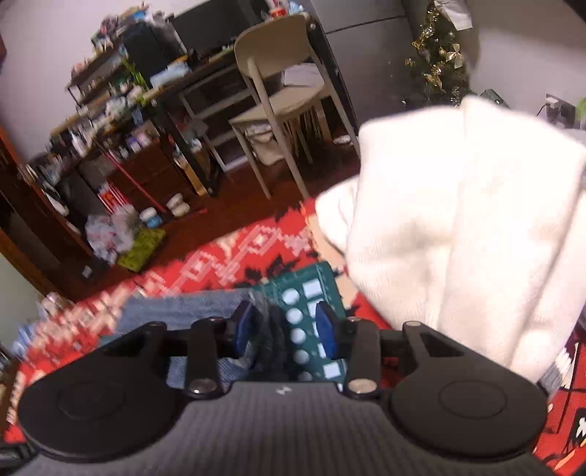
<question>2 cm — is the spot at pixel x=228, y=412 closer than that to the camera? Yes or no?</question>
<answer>no</answer>
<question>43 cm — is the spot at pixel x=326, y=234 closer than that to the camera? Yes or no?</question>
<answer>yes</answer>
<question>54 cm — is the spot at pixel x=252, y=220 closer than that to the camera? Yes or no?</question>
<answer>no</answer>
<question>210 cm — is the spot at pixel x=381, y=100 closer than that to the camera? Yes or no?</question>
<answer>yes</answer>
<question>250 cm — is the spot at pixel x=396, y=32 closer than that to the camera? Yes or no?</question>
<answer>yes</answer>
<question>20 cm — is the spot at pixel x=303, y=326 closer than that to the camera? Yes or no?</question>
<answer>yes</answer>
